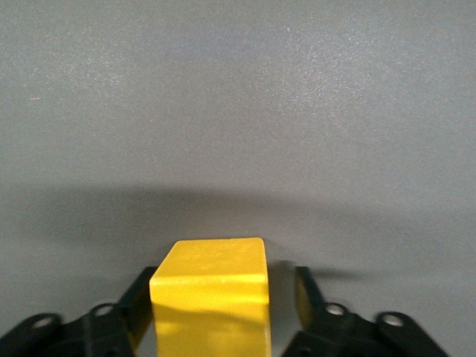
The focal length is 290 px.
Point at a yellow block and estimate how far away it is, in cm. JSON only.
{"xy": [210, 294], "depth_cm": 11.5}
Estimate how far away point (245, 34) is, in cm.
15.3
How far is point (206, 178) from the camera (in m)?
0.162
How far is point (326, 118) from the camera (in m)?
0.157
